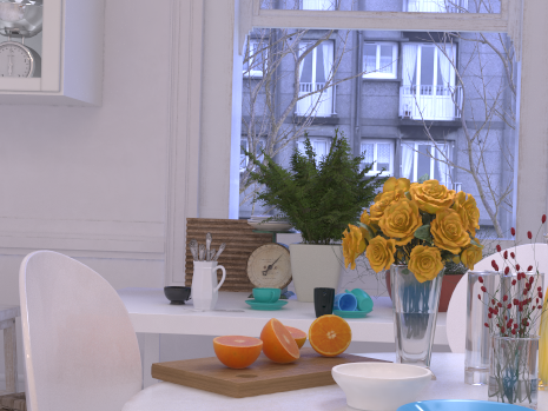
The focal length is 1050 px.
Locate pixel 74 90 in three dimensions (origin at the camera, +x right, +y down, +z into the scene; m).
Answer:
(-0.65, -0.38, 3.53)

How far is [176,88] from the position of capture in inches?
148

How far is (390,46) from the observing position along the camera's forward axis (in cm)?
697

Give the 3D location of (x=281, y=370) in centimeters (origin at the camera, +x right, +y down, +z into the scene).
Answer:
(1, 26, 167)

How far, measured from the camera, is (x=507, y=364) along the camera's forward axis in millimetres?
1489

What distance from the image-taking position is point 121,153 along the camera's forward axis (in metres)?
3.79

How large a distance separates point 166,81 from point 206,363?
2174 mm

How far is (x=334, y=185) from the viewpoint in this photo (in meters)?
3.11

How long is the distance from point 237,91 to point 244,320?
137 cm

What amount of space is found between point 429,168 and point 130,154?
3502 mm

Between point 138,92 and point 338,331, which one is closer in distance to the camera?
point 338,331

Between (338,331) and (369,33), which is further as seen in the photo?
(369,33)

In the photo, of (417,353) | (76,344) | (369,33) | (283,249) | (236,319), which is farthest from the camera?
(369,33)

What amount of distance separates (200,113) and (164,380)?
217 cm

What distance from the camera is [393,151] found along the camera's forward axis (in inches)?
274

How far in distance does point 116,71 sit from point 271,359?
7.43 feet

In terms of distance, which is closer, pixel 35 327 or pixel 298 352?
pixel 35 327

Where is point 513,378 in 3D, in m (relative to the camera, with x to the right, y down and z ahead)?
(0.35, 0.25, 1.49)

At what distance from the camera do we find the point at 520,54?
367 centimetres

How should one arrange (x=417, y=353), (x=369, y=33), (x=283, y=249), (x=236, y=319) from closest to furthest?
1. (x=417, y=353)
2. (x=236, y=319)
3. (x=283, y=249)
4. (x=369, y=33)

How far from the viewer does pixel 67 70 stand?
3457 millimetres

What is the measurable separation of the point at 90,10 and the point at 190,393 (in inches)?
91.8

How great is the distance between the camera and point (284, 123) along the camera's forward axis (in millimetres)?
7080
